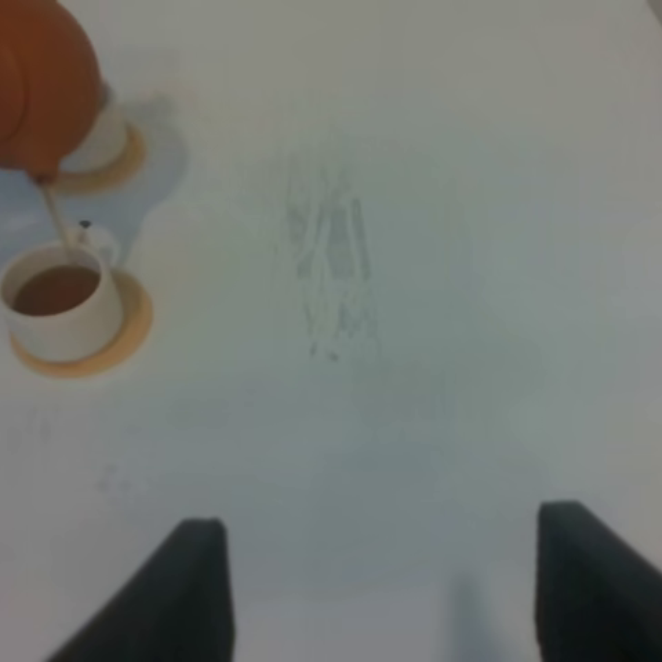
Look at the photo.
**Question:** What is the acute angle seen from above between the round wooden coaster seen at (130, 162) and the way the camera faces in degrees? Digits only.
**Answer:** 42

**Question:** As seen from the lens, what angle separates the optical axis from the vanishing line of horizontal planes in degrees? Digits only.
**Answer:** 52

